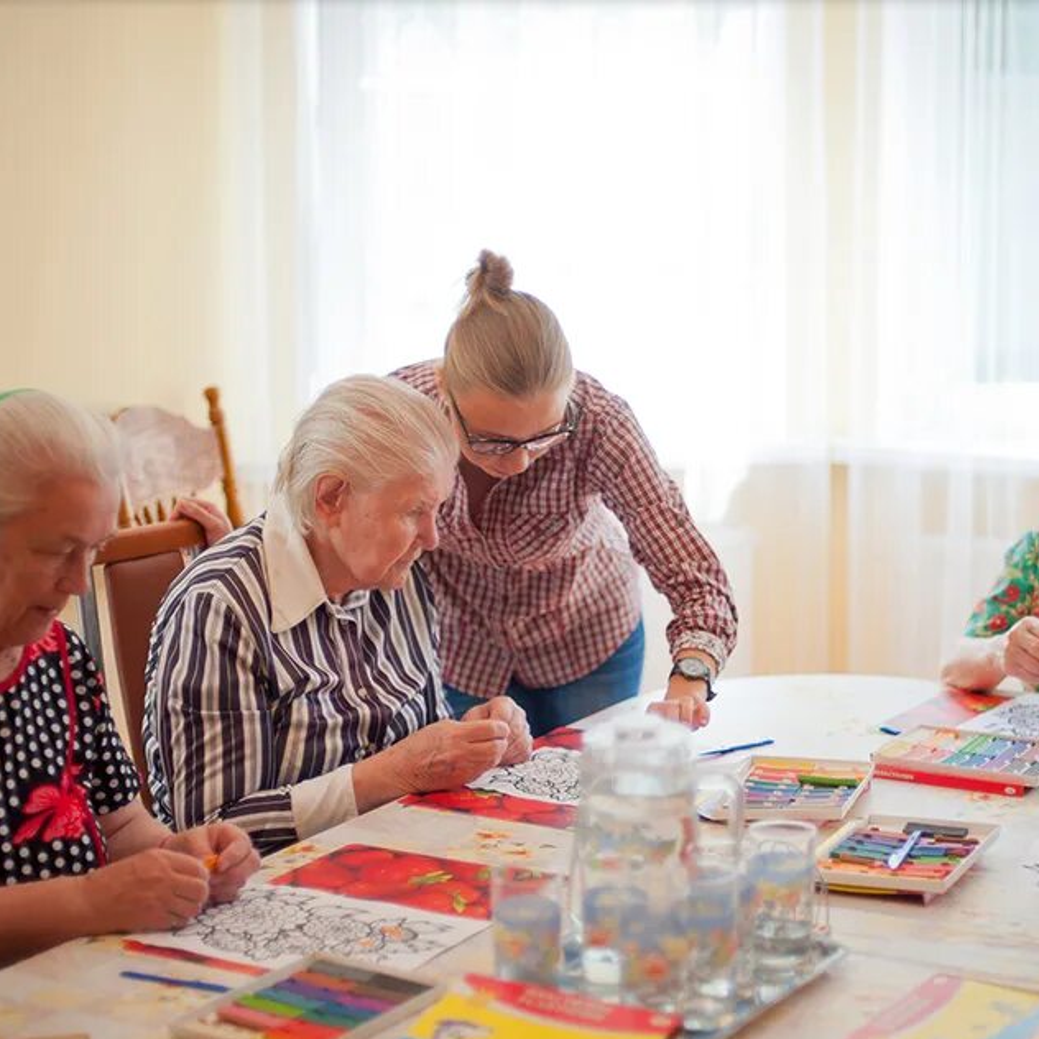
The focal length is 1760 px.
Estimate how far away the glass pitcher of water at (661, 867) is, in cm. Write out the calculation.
Edge pixels: (654, 714), (652, 1008)
Actual span ≈ 25.0 cm
Apparent span = √((654 - 652)² + (1008 - 714)²) = 294 px
Depth = focal length · actual span / apparent span = 1760 · 25.0 / 294 = 149.7 cm
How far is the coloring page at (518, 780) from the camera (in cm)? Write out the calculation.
Edge pixels: (469, 785), (579, 795)
Actual span ≈ 14.2 cm
Apparent span = √((579 - 469)² + (795 - 785)²) = 110 px
Depth = focal length · actual span / apparent span = 1760 · 14.2 / 110 = 227.2 cm
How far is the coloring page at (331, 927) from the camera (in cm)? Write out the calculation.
Edge pixels: (136, 940), (485, 922)
Actual span ≈ 33.8 cm
Apparent span = √((485 - 136)² + (940 - 922)²) = 349 px
Depth = focal length · actual span / apparent span = 1760 · 33.8 / 349 = 170.5 cm
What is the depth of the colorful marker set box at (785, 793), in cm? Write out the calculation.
Edge pixels: (703, 788), (864, 791)
Actual span ≈ 19.4 cm
Apparent span = √((864 - 703)² + (791 - 788)²) = 161 px
Depth = focal length · actual span / apparent span = 1760 · 19.4 / 161 = 212.1 cm
